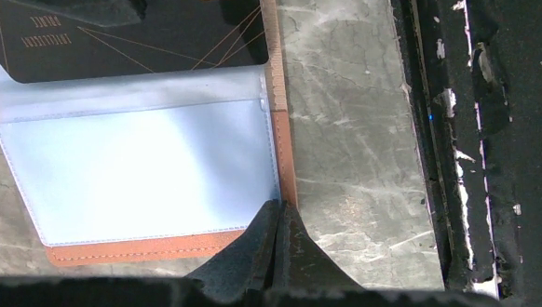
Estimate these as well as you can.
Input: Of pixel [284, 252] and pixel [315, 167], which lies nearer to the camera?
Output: Of pixel [284, 252] and pixel [315, 167], the camera is closer to pixel [284, 252].
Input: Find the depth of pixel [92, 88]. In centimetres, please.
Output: The z-distance from the camera to pixel [92, 88] is 13.9 centimeters.
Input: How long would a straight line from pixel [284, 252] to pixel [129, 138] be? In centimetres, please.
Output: Pixel [284, 252] and pixel [129, 138] are 7.8 centimeters apart.
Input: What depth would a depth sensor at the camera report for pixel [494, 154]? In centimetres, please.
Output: The distance from the camera to pixel [494, 154] is 13.6 centimeters.
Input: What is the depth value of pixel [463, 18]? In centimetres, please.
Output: From where the picture was taken, pixel [463, 18] is about 12.0 centimeters away.
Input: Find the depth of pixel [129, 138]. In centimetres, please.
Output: The depth of pixel [129, 138] is 14.4 centimeters.
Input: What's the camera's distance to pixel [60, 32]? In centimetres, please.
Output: The image puts pixel [60, 32] at a depth of 12.8 centimeters.
